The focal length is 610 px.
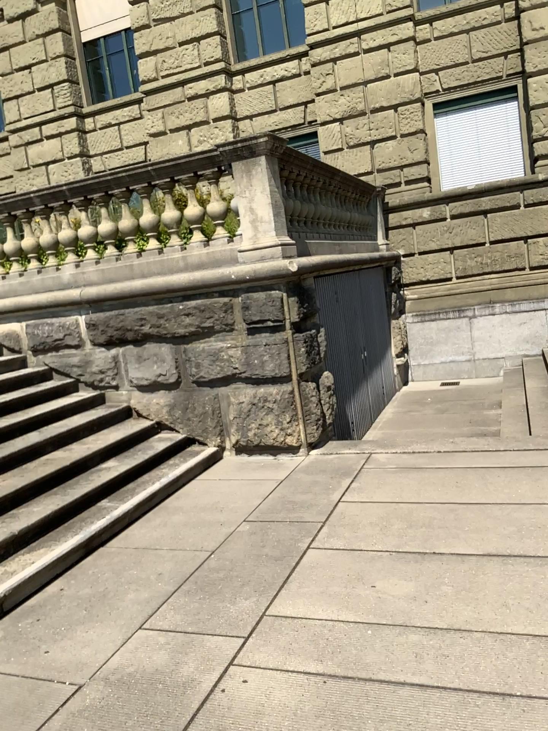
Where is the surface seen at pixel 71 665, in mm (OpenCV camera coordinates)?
(-917, 1402, 2783)

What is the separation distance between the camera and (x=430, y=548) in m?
3.45

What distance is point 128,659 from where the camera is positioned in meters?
2.77

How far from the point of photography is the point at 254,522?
417cm

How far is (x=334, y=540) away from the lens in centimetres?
374

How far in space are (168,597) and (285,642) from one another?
84 centimetres

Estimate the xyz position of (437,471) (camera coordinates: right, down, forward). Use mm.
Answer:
(1274, 882, 4742)

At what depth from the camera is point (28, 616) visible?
3.30m

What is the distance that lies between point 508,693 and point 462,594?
28.4 inches

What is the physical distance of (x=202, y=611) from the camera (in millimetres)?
3094

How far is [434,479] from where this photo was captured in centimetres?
456

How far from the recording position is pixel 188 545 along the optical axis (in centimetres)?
393

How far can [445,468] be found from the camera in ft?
15.7

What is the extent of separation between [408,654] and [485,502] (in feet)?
5.65

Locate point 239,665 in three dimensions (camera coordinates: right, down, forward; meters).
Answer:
(-0.14, 1.31, 2.61)
